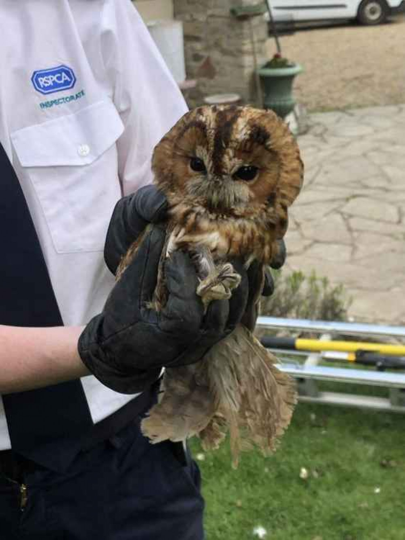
> Find the true width of the black leather glove at (151, 331). (Unit: metres) Return JSON.
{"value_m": 0.105}
> What would a ruler say the tawny owl at (217, 227) is, lengthwise, in metres? Return JSON.
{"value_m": 0.348}
> Can you estimate how wide the tawny owl at (217, 227) actually is, in metres? Return JSON.
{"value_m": 0.140}
> Looking at this photo, what's the depth of the tawny owl at (217, 227), in metres? Return JSON.
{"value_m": 1.198}
> The shirt pocket length, in metres? Return JSON.
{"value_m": 0.147}
> How far is the black leather glove at (151, 331) from where the picture was taken, in metres? Return JSON.
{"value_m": 1.175}
> i need the depth for the shirt pocket
(Unit: metres) Return JSON.
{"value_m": 1.321}
